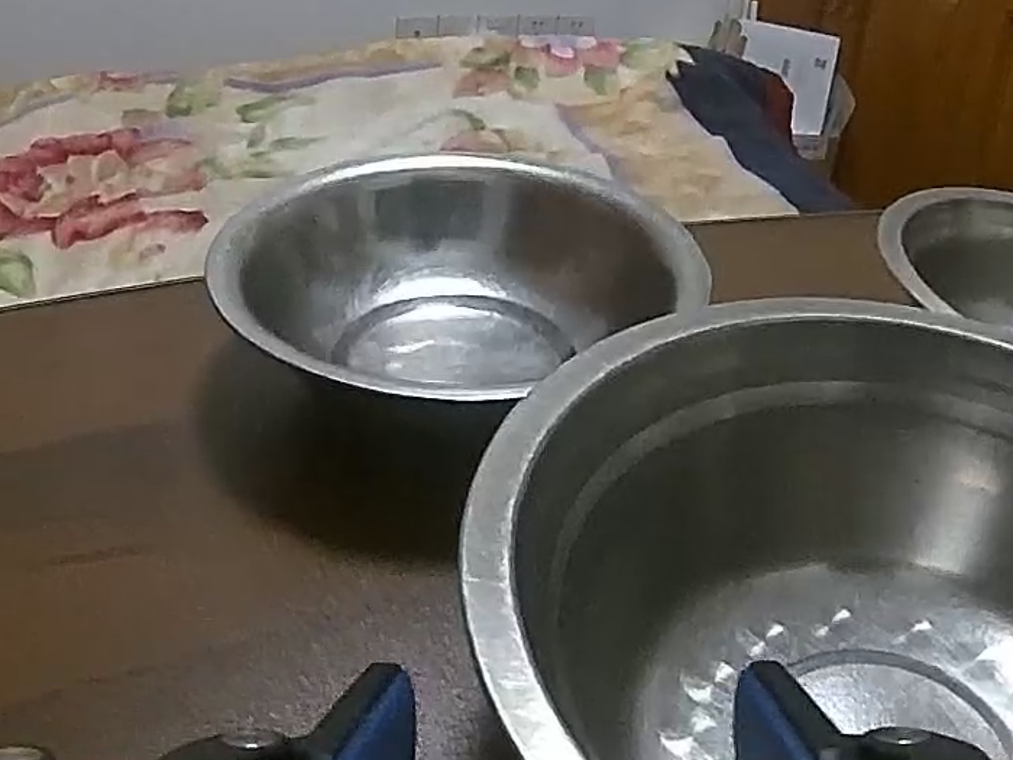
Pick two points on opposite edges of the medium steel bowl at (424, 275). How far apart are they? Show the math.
Real size ≈ 12.7 cm
Edges: (206, 271), (709, 287)
Size in pixels = √((709 − 206)² + (287 − 271)²) = 503 px
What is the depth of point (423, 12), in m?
1.923
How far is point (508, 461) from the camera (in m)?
0.176
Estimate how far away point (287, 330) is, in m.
0.271
